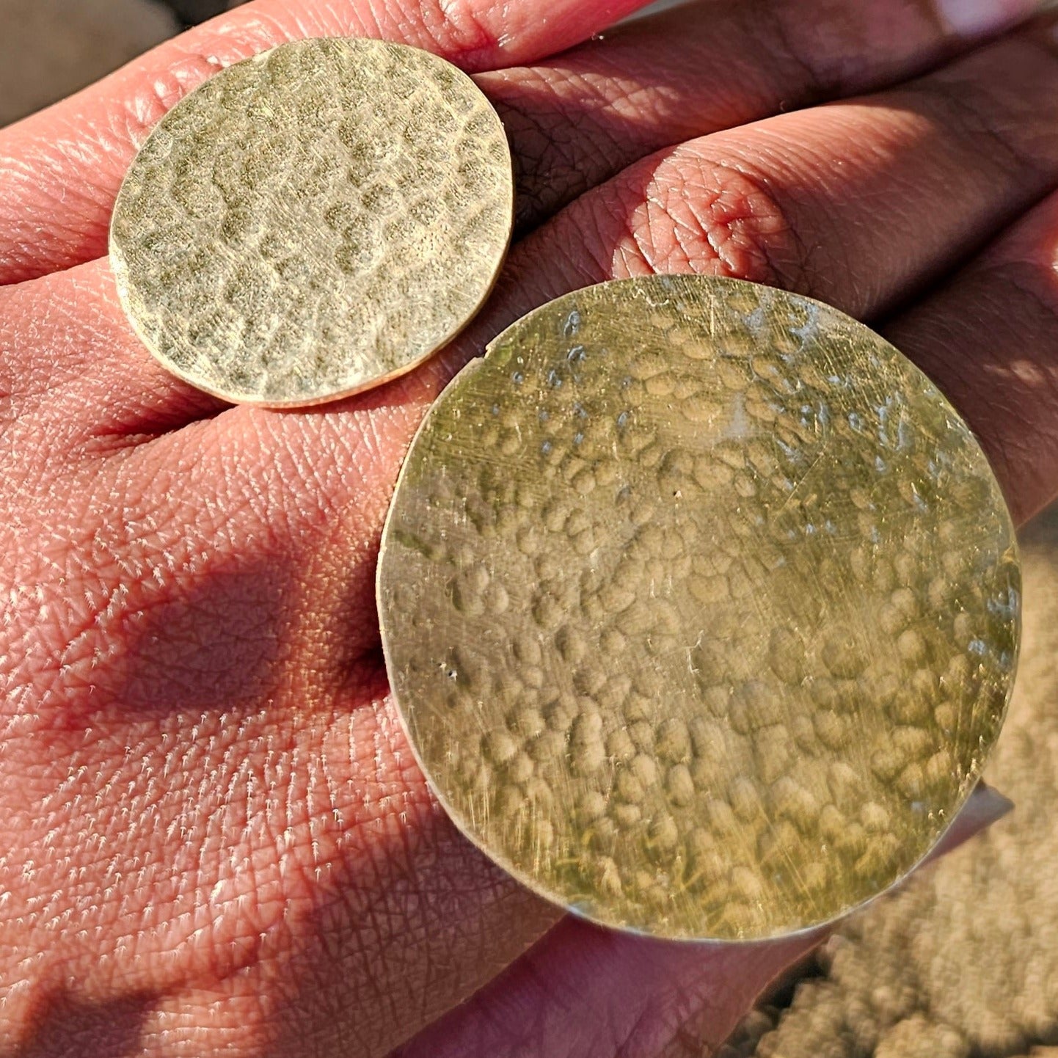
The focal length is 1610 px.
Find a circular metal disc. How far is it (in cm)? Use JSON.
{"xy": [696, 605], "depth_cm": 12.9}
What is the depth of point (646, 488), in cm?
13.0
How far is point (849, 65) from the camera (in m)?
0.180
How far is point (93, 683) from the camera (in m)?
0.144
